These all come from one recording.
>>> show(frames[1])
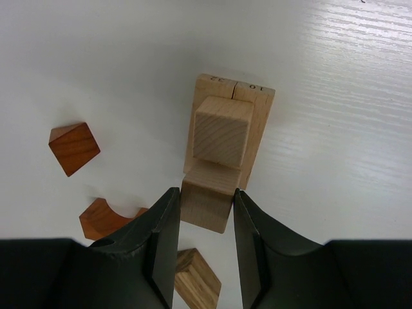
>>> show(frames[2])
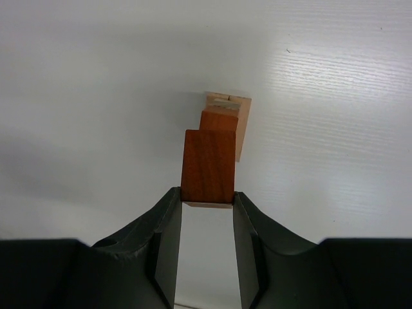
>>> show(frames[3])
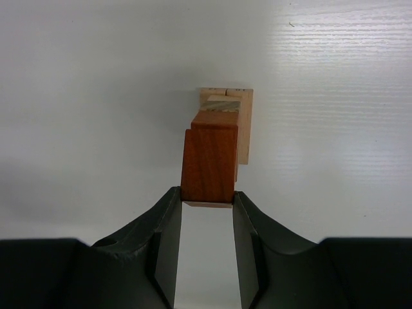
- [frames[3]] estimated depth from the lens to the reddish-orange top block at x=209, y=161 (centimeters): 14.3
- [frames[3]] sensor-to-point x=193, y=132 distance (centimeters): 14.7
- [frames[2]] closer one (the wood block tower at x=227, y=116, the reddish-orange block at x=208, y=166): reddish-orange block
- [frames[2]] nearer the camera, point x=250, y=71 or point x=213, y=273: point x=250, y=71
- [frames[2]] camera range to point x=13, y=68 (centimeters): 32.9
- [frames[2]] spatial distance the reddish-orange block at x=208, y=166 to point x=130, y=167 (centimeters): 23.6
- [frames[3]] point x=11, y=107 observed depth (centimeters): 29.7
